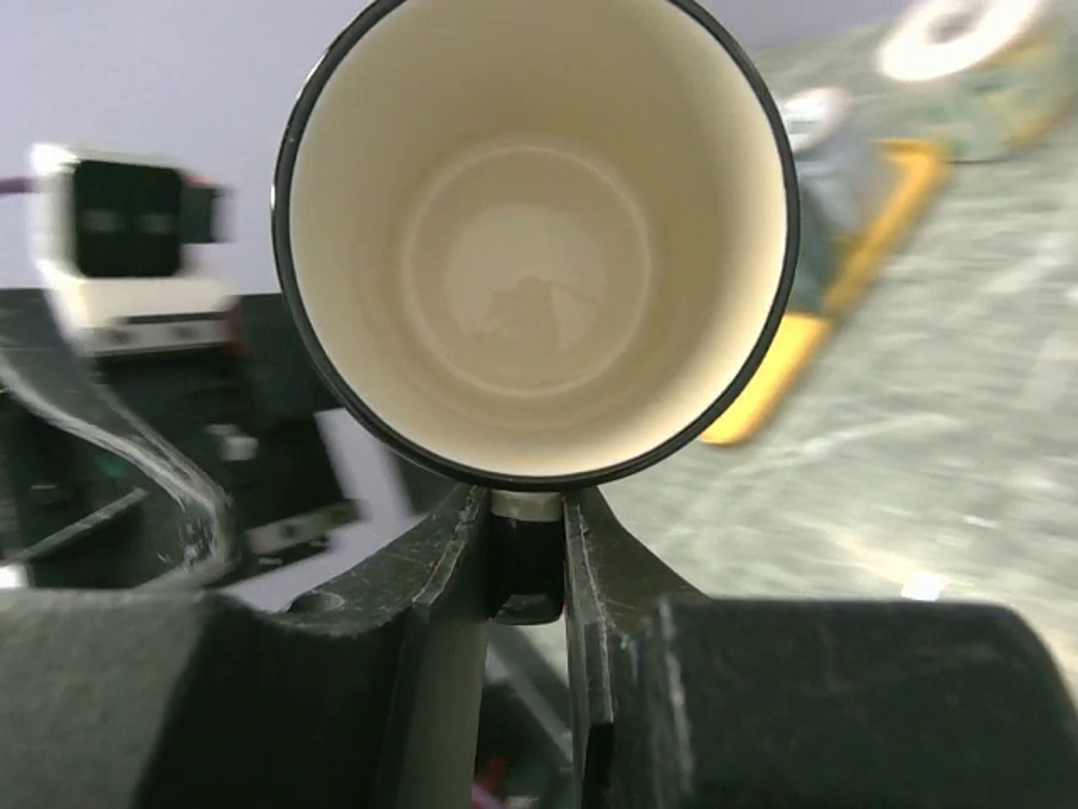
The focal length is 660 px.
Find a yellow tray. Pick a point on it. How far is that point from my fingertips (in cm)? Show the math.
Where the fingertips would meet: pixel (527, 483), depth ≈ 14.9 cm
Yellow tray: pixel (922, 164), depth ≈ 53.4 cm
Ahead = object depth − fingertip depth = 53.4 − 14.9 = 38.5 cm
Right of the fingertips ≈ 30.7 cm
Down from the fingertips ≈ -21.1 cm
Straight-line distance = √(ahead² + right² + down²) = √(38.5² + 30.7² + (-21.1)²) = 53.6 cm
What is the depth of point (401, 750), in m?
0.05
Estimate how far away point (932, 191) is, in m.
0.53
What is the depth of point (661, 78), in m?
0.12
